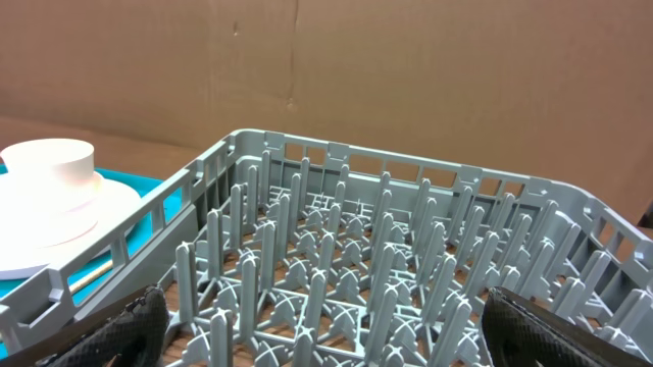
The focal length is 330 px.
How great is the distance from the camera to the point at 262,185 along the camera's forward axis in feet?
1.550

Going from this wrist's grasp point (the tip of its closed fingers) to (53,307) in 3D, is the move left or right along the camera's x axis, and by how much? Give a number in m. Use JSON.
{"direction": "left", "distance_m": 0.166}

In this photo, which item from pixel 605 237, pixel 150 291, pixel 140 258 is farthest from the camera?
pixel 605 237

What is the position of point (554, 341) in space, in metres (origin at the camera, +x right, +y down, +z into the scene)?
(0.047, 0.032, 0.067)

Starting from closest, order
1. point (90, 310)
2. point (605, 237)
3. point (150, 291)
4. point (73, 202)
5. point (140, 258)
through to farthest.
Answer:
1. point (150, 291)
2. point (90, 310)
3. point (140, 258)
4. point (73, 202)
5. point (605, 237)

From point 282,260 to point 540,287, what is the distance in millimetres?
295

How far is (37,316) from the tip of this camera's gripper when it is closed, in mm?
205

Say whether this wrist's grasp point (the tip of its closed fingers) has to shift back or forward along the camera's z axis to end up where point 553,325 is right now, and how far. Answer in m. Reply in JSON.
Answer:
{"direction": "back", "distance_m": 0.026}

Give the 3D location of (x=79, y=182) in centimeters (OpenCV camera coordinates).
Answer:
(-26.3, 0.1, 35.3)

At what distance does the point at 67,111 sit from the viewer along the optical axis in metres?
0.673

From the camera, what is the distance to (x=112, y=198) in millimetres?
414

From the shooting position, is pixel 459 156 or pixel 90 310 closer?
pixel 90 310

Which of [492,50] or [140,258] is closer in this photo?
[140,258]

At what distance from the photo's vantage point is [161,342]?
0.310ft

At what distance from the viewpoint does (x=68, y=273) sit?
20.5 centimetres

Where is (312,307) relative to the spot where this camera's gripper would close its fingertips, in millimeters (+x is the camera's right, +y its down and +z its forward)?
(-8, 61, 158)

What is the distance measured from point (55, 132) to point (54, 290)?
60.4 centimetres

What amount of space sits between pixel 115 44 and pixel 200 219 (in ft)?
1.432

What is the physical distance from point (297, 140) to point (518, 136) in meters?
0.386

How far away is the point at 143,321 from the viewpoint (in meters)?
0.083

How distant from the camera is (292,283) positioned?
0.339 metres

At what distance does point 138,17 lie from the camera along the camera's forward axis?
572 mm

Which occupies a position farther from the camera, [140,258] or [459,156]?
[459,156]

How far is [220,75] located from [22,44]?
0.397 metres

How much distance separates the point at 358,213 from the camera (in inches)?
19.16

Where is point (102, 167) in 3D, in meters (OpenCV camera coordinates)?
(-0.366, -0.024, 0.544)

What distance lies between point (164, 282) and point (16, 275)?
0.428 feet
